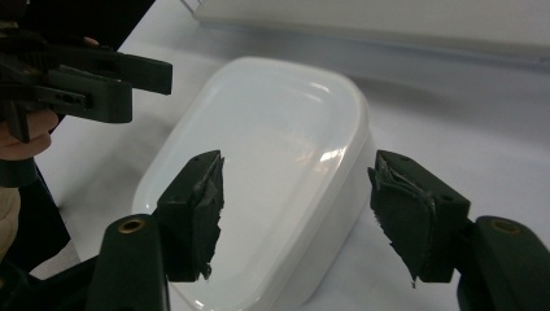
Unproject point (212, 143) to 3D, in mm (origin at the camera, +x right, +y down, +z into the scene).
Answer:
(-35, -7, 159)

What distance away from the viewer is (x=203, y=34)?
1.115ft

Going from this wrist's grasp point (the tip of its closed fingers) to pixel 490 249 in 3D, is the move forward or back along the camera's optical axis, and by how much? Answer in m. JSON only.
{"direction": "back", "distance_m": 0.055}

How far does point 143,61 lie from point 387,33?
0.175 m

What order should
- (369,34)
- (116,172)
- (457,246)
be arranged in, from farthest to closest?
1. (116,172)
2. (369,34)
3. (457,246)

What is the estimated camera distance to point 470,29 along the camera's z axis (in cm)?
16.3

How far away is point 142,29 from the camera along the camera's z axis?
1.426 feet

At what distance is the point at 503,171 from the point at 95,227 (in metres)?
0.337

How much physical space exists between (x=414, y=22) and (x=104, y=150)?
34.5cm

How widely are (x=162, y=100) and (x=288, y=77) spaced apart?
22.1 centimetres

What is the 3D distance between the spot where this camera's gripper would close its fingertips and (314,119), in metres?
0.031

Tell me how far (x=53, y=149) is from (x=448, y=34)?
19.29 inches

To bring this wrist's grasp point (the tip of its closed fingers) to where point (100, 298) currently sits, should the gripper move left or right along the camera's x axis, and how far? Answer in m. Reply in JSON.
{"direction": "left", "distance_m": 0.039}

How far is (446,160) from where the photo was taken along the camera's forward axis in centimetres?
15.5

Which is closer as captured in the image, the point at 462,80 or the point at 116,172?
the point at 462,80

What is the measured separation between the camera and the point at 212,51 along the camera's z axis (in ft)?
1.033

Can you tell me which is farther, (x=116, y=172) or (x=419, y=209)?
(x=116, y=172)

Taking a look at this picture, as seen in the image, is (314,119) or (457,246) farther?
(314,119)

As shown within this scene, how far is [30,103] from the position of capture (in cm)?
15.8

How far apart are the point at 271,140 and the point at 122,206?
0.213 m

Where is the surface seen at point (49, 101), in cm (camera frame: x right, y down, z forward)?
(-12.0, -2.9, 14.9)

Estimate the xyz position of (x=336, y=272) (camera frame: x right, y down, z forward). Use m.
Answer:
(0.035, 0.067, 0.159)

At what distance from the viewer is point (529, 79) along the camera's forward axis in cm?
15.1

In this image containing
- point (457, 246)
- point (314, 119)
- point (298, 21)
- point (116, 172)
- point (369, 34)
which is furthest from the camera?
point (116, 172)

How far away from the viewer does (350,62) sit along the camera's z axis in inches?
8.42

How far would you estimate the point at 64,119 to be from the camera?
0.430 metres

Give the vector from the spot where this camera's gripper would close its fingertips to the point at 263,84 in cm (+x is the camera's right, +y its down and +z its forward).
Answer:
(-1.5, -4.6, 4.4)
